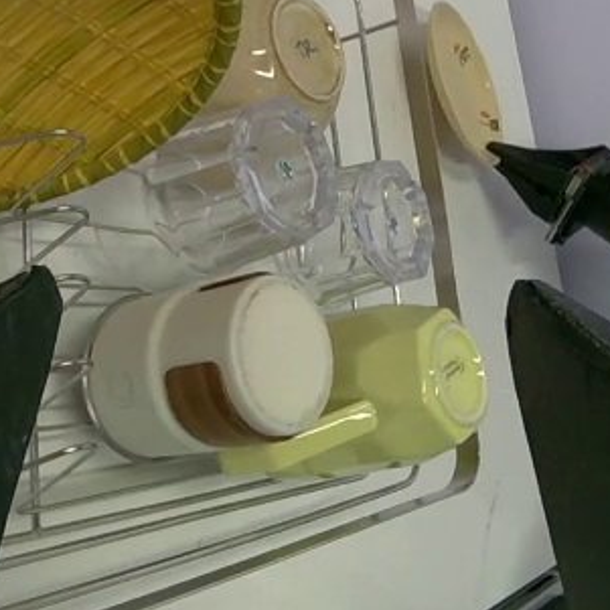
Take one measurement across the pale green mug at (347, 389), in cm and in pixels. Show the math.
Physical size ≈ 7.6 cm
Edge pixels: (336, 314), (361, 473)
Size in pixels = √((361 − 336)² + (473 − 314)²) = 161 px
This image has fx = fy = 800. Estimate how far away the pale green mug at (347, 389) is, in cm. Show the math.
Depth = focal length × physical size ÷ size in pixels = 800 × 7.6 ÷ 161 = 37.8 cm
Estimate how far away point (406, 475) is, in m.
0.558
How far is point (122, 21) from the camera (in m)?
0.279
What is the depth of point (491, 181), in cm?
77.1
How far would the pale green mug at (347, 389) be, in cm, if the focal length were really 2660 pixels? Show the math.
Depth = focal length × physical size ÷ size in pixels = 2660 × 7.6 ÷ 161 = 125.6 cm
